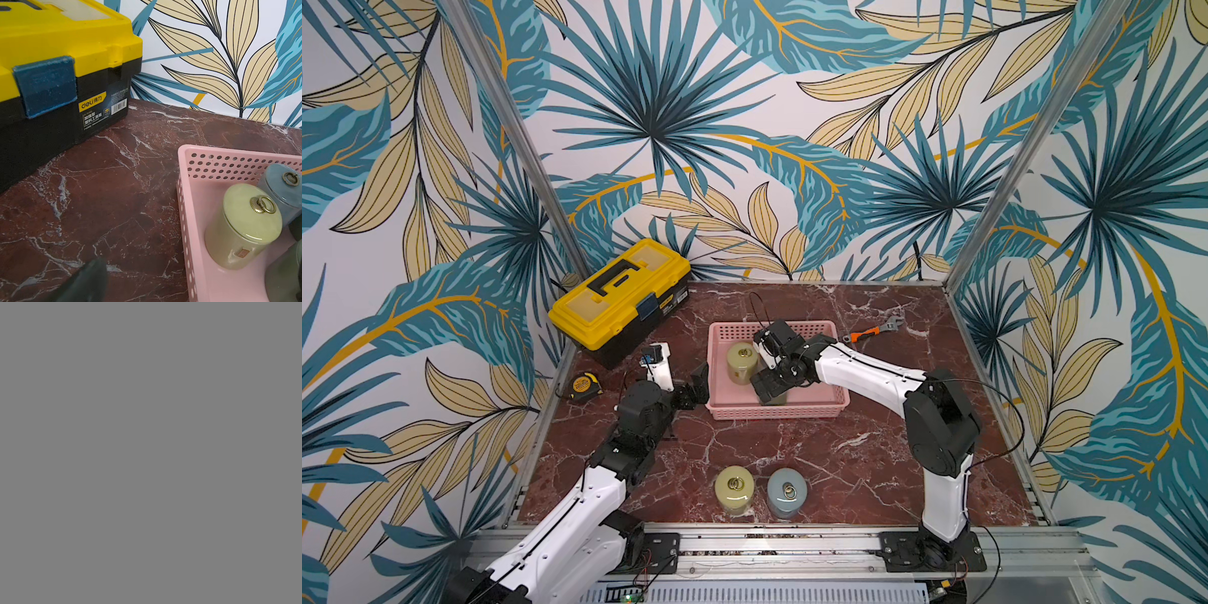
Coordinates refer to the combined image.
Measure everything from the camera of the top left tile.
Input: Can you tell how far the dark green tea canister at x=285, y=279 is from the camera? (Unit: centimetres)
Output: 21.9 cm, roughly.
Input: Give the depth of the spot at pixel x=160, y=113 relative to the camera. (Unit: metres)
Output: The spot at pixel x=160, y=113 sits about 0.504 m away.
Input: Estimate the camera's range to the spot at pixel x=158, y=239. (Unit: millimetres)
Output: 295 mm from the camera.
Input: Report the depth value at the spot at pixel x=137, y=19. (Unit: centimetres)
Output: About 44.6 cm from the camera.
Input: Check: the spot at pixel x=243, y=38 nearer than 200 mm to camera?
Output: No
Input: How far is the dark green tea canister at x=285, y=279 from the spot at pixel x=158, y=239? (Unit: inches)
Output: Around 6.7 in, point to point.
